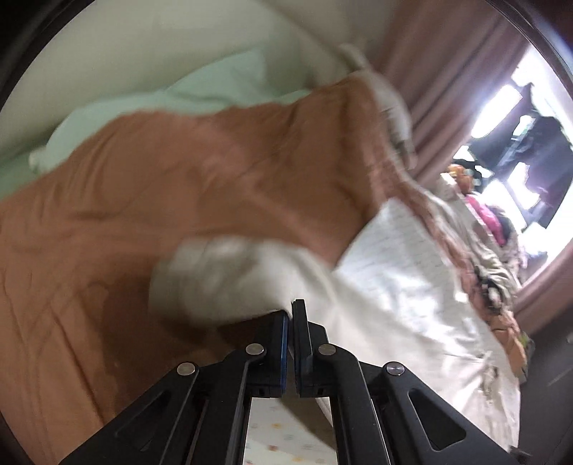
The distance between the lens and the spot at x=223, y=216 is 10.6 in.
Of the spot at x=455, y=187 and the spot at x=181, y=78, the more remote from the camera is the spot at x=455, y=187.
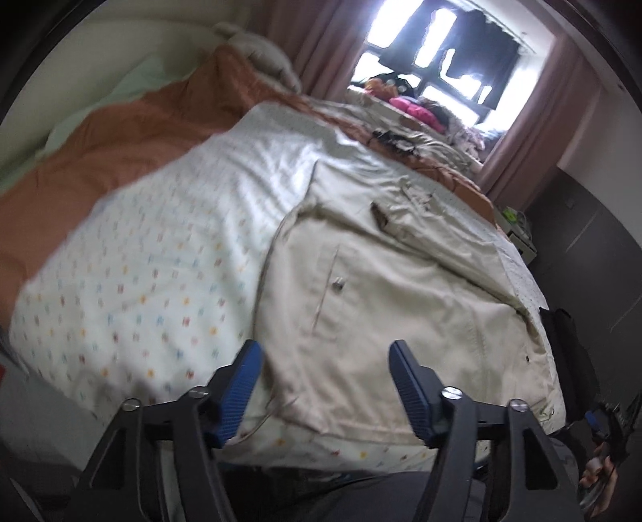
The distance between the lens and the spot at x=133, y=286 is 8.0 in.
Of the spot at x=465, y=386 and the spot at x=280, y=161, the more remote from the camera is the spot at x=280, y=161.
